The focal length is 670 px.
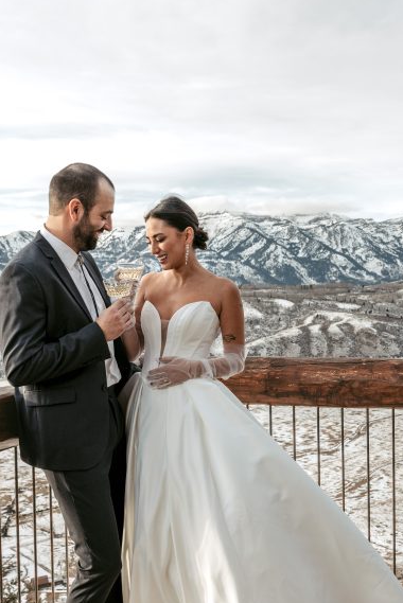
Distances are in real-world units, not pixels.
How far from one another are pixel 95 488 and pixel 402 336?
25.2 m

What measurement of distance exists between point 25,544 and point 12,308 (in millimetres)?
4315

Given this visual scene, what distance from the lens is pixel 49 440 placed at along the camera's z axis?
1.96 metres

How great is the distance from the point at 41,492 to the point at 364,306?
25.1 metres

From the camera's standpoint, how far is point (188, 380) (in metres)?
2.20

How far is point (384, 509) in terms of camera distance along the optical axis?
6.67 metres

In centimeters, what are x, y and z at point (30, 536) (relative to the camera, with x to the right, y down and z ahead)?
(-142, 196, 576)

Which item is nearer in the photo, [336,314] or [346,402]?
[346,402]

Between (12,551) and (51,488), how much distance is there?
3832 mm

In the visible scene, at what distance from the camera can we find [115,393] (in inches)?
93.3

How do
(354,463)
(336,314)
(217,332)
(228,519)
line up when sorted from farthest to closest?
1. (336,314)
2. (354,463)
3. (217,332)
4. (228,519)

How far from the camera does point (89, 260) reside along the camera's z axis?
2233 mm

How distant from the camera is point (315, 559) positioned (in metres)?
1.97

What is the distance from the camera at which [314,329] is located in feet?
83.6

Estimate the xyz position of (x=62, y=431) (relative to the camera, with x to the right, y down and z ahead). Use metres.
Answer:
(-0.40, 0.37, 1.96)

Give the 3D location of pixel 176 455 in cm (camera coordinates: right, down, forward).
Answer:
(-7, 47, 206)

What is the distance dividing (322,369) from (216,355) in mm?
525

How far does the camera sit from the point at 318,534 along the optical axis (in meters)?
1.99

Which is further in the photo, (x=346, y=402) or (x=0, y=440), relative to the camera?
(x=346, y=402)

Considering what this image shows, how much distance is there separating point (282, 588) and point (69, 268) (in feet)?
3.67

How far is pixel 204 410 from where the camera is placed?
82.7 inches

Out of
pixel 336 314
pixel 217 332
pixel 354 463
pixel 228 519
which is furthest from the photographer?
pixel 336 314
